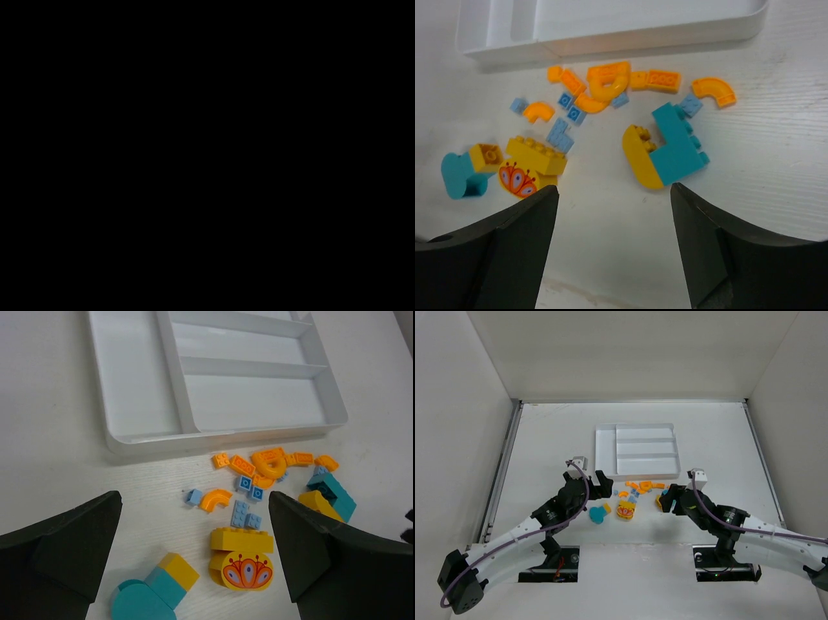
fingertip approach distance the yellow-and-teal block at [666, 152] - 0.061 meters.
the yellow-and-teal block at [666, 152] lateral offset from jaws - 0.043 meters right.
